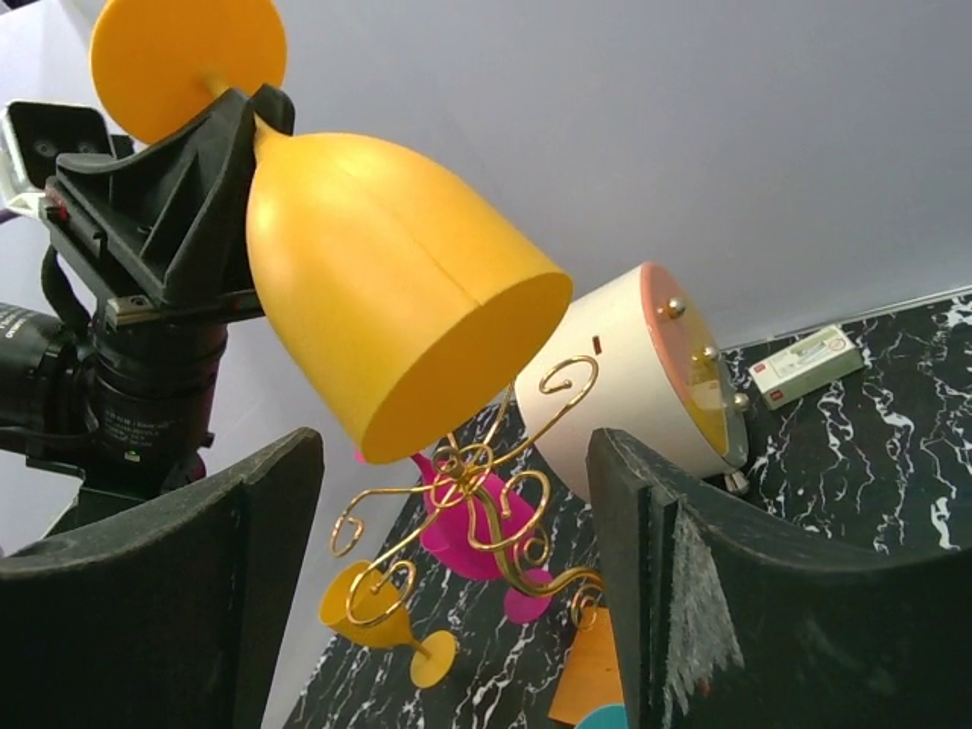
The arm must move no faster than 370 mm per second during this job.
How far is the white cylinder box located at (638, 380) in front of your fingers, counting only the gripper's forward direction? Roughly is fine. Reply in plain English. Along the tool axis, the white cylinder box located at (638, 380) sits beyond the tool tip by 0.27 metres.
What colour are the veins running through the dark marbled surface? The veins are white.
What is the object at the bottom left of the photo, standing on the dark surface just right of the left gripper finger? A yellow plastic goblet
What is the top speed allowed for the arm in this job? The arm may move at up to 370 mm per second.
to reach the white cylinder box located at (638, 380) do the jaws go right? Yes
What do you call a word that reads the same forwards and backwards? A palindrome
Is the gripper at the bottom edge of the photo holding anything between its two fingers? No, nothing appears to be gripped between its two fingers.
